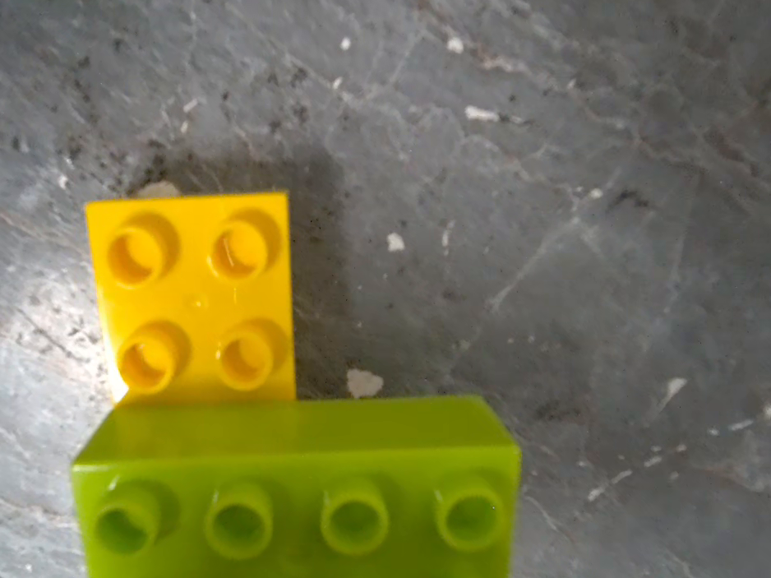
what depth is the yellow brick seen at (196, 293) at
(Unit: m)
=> 0.089 m
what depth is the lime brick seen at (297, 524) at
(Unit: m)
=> 0.082 m
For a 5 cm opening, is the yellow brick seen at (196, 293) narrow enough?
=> yes
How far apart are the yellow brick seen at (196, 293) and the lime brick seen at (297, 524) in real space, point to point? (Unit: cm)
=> 3.7 cm
